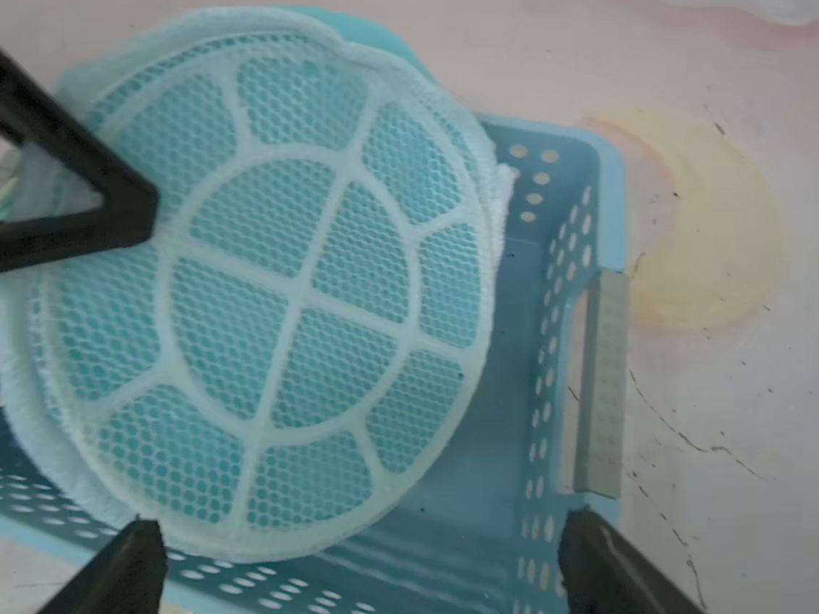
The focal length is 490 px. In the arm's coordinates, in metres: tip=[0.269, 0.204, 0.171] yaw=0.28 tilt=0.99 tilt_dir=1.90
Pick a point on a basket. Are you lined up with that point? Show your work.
Basket: pixel (429, 604)
Spot straight below the gripper: (383, 555)
Gap right in the picture ~ 0.020 m
Gap up in the picture ~ -0.017 m
Picture right, in the arm's axes = (cos(yaw), sin(yaw)) = (cos(0.28), sin(0.28)) = (0.961, 0.276)
Picture up, in the arm's axes = (-sin(yaw), cos(yaw)) = (-0.276, 0.961)
Move = gap right * picture right + gap up * picture up = 0.020 * (0.961, 0.276) + (-0.017) * (-0.276, 0.961) = (0.024, -0.011) m
New position = tip + move = (0.269, 0.204) + (0.024, -0.011) = (0.293, 0.193) m
Distance to move = sqrt(0.024**2 + (-0.011)**2) = 0.026 m
Lined up (within 0.02 m)? 0.026 >= 0.02, so no
